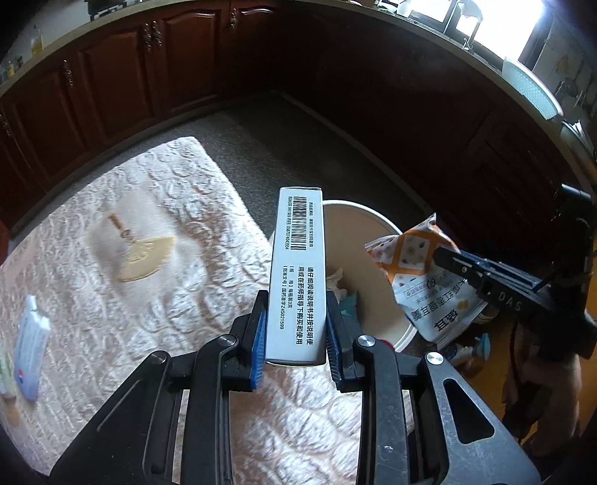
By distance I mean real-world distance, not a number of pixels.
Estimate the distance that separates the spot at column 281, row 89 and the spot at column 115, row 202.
1520 mm
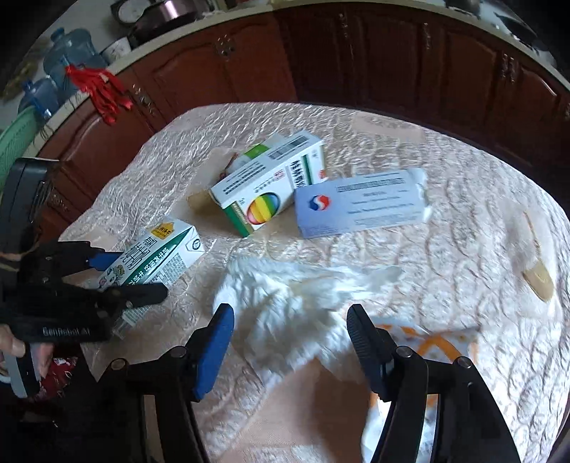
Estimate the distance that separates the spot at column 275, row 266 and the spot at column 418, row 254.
118 mm
